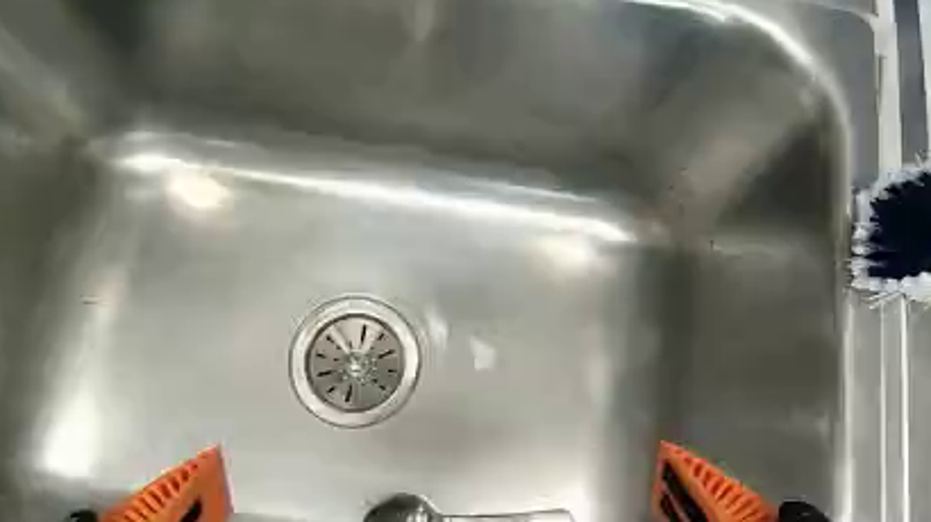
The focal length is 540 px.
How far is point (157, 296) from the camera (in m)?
0.460
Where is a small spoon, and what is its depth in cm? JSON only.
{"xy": [403, 518], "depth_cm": 43.2}
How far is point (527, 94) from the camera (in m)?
0.385
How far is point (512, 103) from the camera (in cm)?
39.6
